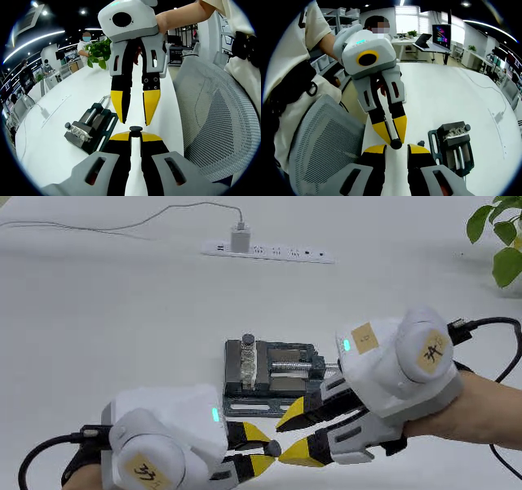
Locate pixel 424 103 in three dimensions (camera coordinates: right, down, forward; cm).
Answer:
(10.6, 0.0, 30.2)

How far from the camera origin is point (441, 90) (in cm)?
34.9

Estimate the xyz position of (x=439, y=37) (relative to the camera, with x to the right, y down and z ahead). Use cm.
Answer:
(41.1, -61.9, 55.2)

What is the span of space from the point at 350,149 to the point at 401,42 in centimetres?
205.0

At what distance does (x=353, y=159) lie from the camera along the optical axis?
0.19 meters

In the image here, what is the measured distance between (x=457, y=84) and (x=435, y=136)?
34.6 centimetres

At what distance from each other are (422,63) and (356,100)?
4.306 ft

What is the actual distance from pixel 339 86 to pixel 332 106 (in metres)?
1.81

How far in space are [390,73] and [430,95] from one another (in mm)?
243

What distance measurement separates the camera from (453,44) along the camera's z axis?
2.59m

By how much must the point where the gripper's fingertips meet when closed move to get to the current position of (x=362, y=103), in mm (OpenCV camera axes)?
(-57, -62, 8)

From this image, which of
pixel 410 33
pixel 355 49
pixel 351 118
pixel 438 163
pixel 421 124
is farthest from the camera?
pixel 410 33

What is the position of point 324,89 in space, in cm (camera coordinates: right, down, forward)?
(-18.8, -3.6, 17.2)

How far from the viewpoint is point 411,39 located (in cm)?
204.1

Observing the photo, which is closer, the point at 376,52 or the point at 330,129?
the point at 376,52

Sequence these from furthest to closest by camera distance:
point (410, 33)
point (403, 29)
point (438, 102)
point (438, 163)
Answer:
point (403, 29) → point (410, 33) → point (438, 102) → point (438, 163)

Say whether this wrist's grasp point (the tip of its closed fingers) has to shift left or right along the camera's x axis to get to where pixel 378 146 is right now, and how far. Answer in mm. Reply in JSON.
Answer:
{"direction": "left", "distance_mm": 24}

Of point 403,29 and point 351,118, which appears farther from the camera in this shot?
point 403,29

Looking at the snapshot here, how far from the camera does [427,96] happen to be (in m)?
0.32

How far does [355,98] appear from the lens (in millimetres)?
1513

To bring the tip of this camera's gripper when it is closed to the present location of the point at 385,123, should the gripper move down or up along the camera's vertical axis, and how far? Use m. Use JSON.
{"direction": "up", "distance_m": 0.031}

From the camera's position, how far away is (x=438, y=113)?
0.875ft

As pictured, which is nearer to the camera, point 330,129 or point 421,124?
point 330,129

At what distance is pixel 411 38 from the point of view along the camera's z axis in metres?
2.25

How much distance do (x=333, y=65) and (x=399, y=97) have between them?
5.349 feet

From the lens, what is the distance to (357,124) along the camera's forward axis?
0.24 meters

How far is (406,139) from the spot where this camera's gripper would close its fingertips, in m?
0.10
